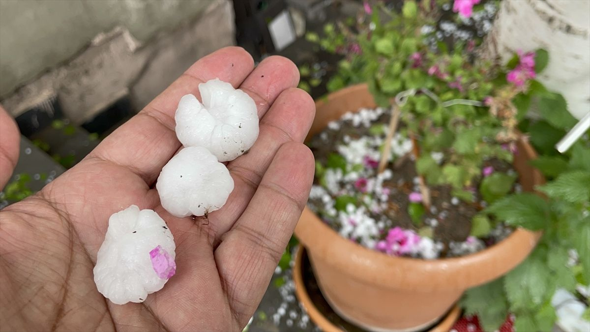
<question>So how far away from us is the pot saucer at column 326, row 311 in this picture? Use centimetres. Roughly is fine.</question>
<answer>around 79 centimetres</answer>
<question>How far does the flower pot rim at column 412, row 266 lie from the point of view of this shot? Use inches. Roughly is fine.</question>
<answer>around 24 inches</answer>
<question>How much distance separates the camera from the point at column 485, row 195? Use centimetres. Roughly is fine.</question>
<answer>around 69 centimetres</answer>
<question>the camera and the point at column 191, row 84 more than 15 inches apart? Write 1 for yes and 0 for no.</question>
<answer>1</answer>
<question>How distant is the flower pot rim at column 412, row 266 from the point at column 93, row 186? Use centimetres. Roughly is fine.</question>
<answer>around 31 centimetres</answer>
